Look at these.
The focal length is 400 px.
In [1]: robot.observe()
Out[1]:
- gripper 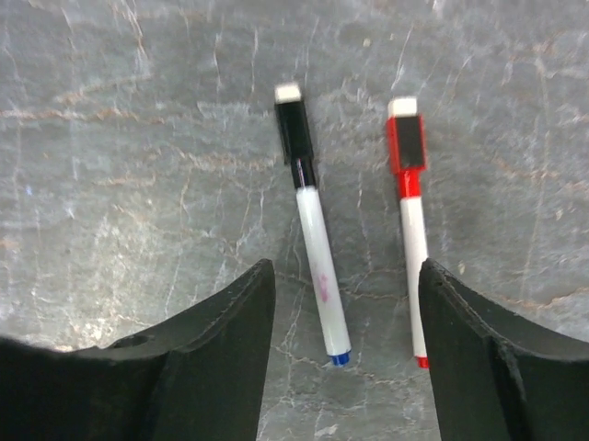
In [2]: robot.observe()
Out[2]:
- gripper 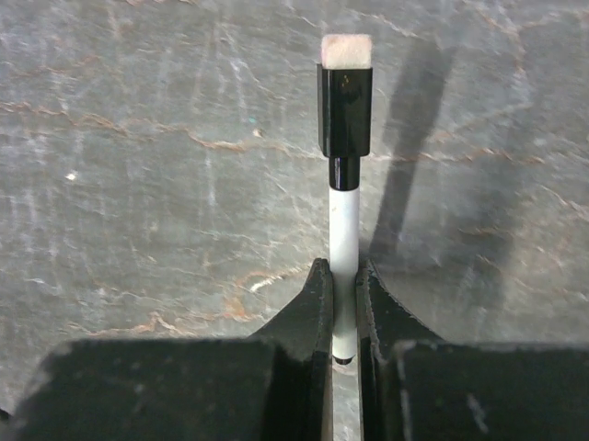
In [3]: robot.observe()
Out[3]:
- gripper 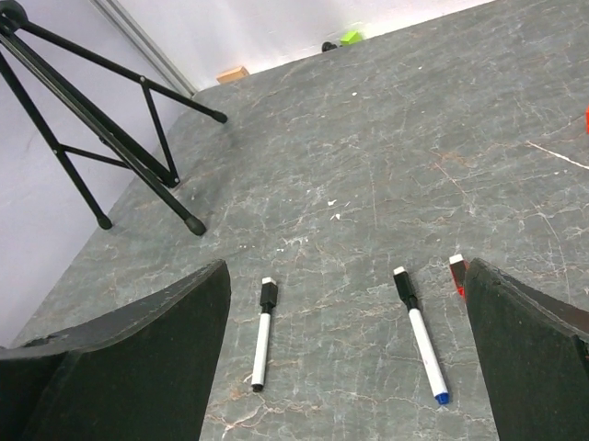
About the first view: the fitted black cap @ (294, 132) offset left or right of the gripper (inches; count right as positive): -0.8
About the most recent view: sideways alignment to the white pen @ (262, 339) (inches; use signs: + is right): -3.2
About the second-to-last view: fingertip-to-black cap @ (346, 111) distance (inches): 2.6
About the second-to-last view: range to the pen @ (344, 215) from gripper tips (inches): 1.6
